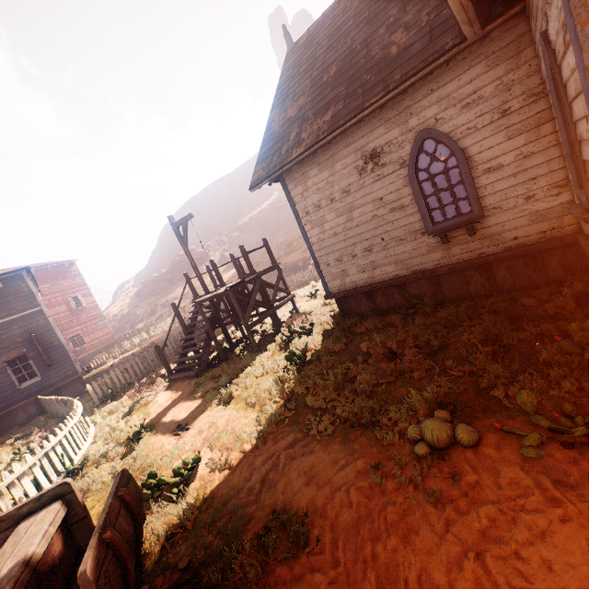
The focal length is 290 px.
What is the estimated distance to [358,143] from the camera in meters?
7.24

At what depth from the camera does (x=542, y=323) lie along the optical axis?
15.9 feet

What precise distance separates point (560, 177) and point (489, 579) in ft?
20.9

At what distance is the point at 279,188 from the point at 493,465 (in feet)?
223

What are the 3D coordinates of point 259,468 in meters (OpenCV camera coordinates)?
(-0.53, 2.61, 4.40)

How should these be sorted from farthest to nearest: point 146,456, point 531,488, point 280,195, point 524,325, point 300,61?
point 280,195, point 300,61, point 146,456, point 524,325, point 531,488

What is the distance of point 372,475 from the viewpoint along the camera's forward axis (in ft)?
11.0

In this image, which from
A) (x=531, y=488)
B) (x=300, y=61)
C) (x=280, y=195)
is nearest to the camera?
(x=531, y=488)

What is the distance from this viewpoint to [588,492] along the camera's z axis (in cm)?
245

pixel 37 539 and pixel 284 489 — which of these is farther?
pixel 284 489

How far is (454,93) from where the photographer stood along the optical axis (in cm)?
585

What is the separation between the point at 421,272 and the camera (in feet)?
24.3

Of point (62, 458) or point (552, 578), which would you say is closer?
point (552, 578)

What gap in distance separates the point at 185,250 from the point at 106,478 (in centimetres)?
717

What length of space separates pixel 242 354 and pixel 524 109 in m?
9.51

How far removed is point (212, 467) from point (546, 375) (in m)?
5.04

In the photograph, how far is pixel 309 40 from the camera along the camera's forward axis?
10.8m

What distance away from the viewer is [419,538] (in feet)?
8.66

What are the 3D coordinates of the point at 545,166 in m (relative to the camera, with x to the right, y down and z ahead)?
(4.67, -2.39, 5.48)

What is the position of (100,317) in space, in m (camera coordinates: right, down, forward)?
(-22.65, 2.64, 34.44)

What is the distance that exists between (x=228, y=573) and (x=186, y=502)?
1.49 metres

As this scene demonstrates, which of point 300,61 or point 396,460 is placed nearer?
point 396,460

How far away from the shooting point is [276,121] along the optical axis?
978 centimetres
